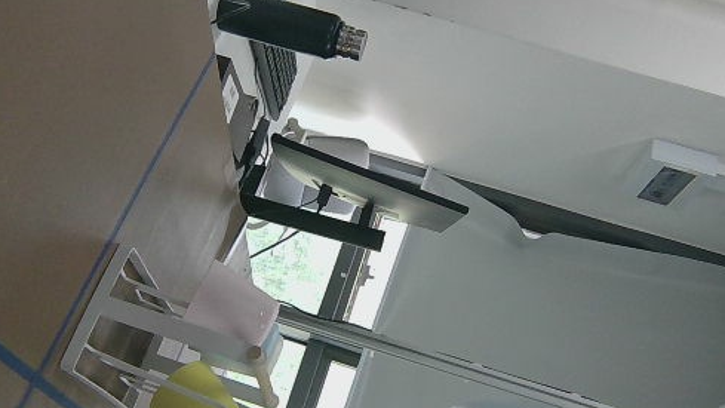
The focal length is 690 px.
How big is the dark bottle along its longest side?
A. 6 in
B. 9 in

B. 9 in

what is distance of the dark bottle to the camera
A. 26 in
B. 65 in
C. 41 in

C. 41 in

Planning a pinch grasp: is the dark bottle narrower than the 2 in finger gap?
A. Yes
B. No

B. No

